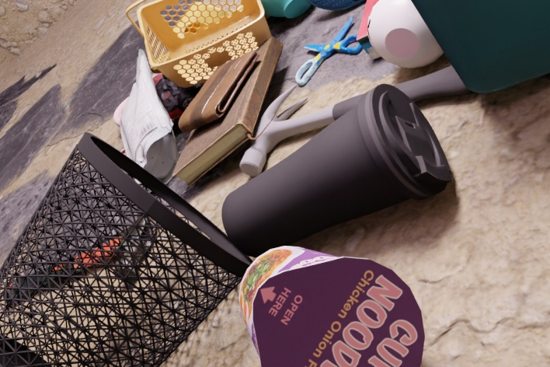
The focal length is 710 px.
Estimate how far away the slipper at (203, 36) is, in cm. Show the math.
Opposite edges: (146, 55), (264, 11)
Actual span across the view: about 21.5 cm
Span in the image = sqrt((264 - 146)^2 + (55 - 11)^2) = 126 px
Distance = focal length * actual span / span in the image = 710 * 21.5 / 126 = 121.2 cm
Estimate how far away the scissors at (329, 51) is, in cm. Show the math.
Opposite edges: (294, 76), (357, 39)
Actual span across the view: about 9.9 cm
Span in the image = sqrt((357 - 294)^2 + (76 - 39)^2) = 73 px
Distance = focal length * actual span / span in the image = 710 * 9.9 / 73 = 96.3 cm
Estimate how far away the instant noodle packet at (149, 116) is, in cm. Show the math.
Opposite edges: (137, 59), (172, 175)
Actual span across the view: about 19.3 cm
Span in the image = sqrt((172 - 137)^2 + (175 - 59)^2) = 121 px
Distance = focal length * actual span / span in the image = 710 * 19.3 / 121 = 113.2 cm
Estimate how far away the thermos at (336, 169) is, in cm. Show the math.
Opposite edges: (225, 230), (432, 127)
Actual span across the view: about 21.8 cm
Span in the image = sqrt((432 - 225)^2 + (230 - 127)^2) = 231 px
Distance = focal length * actual span / span in the image = 710 * 21.8 / 231 = 67.0 cm
